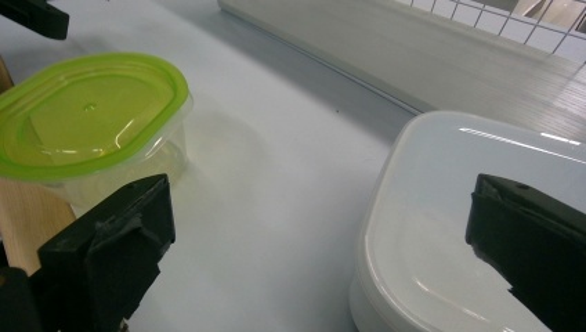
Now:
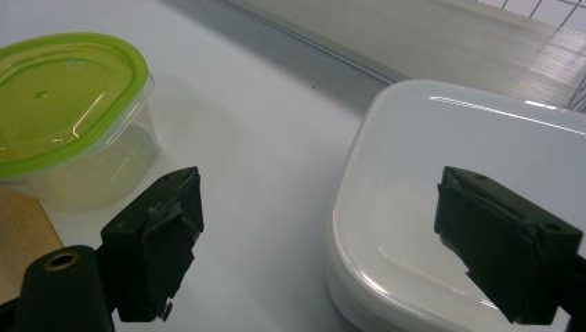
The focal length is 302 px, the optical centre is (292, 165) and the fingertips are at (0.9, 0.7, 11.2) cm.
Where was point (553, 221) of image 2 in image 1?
out of view
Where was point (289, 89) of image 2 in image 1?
[315, 112]
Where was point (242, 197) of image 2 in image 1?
[264, 215]
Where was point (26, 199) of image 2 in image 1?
[58, 202]
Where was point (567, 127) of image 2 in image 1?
out of view
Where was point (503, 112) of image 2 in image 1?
[531, 146]
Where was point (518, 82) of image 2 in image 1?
[543, 116]
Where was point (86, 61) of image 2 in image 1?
[133, 79]
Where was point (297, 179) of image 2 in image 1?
[320, 201]
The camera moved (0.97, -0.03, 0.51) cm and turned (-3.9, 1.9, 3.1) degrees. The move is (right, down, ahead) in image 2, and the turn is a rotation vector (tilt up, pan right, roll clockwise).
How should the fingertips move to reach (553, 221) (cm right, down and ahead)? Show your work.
In image 1: out of view, so can't triangulate
Depth by eye ≈ 6.4 cm
Right of the camera = (x − centre x) × depth ÷ focal length = (553 − 292) × 6.4 ÷ 302 = 5.5 cm
Down from the camera = (y − centre y) × depth ÷ focal length = (221 − 165) × 6.4 ÷ 302 = 1.2 cm
From the fingertips = (right, down, depth) − fingertips = (5.5, 1.2, 6.4) − (0.9, 0.7, 11.2) = (4.6, 0.5, -4.8) cm
Would closing now pinch that exact spot? maybe
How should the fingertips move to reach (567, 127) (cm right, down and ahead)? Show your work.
In image 1: out of view, so can't triangulate
Depth by eye ≈ 19.5 cm
Right of the camera ≈ 18.0 cm
Down from the camera ≈ -2.5 cm
From the fingertips = (right, down, depth) − fingertips = (18.0, -2.5, 19.5) − (0.9, 0.7, 11.2) = (17.1, -3.2, 8.3) cm
Would closing now pinch that exact spot? no
